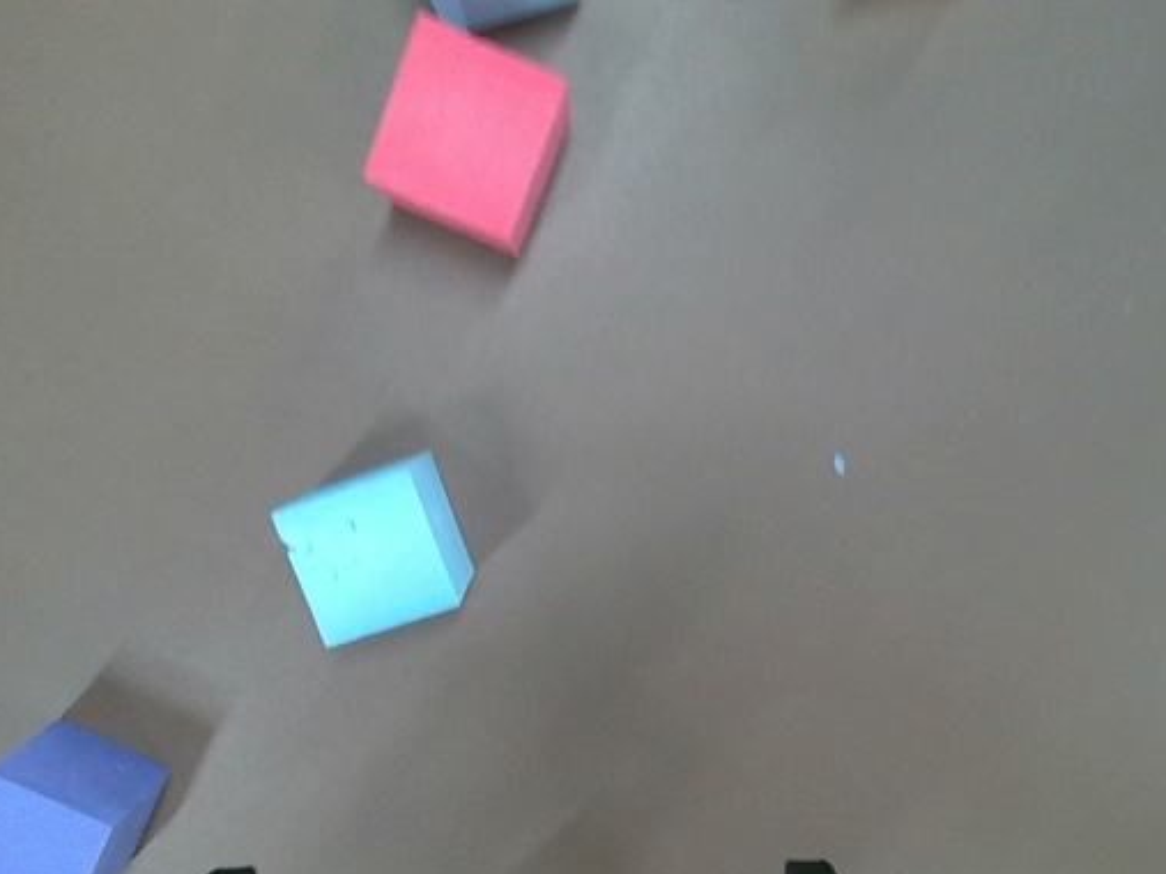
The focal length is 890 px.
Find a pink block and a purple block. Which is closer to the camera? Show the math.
Pink block: at (472, 127), depth ≈ 32.8 cm
Purple block: at (58, 815), depth ≈ 38.6 cm
Depths: 32.8 < 38.6
Closer to the camera: pink block
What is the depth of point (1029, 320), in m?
0.400
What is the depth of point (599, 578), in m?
0.424
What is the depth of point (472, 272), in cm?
39.4
